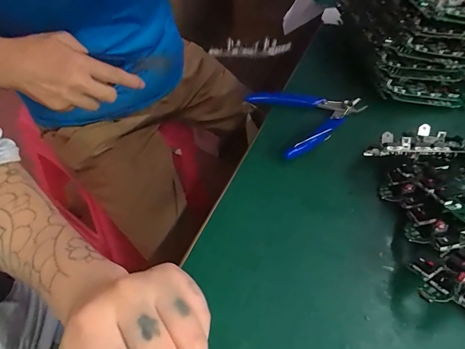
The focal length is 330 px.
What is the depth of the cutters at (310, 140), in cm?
35.6
